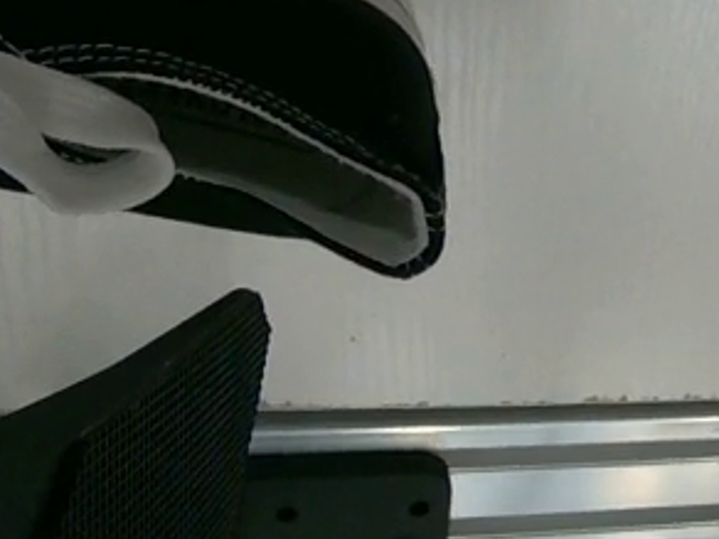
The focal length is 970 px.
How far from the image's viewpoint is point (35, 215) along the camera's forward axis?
10.28 inches

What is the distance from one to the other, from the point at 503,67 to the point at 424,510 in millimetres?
149

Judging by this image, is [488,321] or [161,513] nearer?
[161,513]

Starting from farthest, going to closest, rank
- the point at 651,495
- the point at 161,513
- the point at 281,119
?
1. the point at 651,495
2. the point at 281,119
3. the point at 161,513

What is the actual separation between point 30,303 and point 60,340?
1.4 centimetres

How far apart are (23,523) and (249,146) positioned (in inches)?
4.39

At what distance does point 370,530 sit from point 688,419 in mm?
108

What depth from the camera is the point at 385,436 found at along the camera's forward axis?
30.4 cm

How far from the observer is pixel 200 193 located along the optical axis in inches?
7.69

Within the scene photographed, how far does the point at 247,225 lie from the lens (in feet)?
0.681

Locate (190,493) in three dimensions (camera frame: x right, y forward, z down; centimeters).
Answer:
(-1.9, 12.0, 2.6)

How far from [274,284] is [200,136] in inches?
3.80

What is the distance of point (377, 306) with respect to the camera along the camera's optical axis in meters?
0.280

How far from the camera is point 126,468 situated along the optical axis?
0.331 feet

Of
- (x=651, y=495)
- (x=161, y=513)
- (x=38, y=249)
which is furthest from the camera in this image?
(x=651, y=495)

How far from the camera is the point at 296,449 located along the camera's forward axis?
30.6 centimetres

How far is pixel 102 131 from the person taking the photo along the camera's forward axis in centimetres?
16.9

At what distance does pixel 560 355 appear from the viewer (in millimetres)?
292

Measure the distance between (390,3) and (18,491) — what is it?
0.159 m

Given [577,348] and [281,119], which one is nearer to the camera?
[281,119]

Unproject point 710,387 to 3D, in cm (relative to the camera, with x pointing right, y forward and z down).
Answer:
(11.3, 30.1, 3.8)

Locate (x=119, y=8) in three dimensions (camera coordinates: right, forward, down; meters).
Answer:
(-0.043, 0.180, -0.047)

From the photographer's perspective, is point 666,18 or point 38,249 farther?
point 38,249
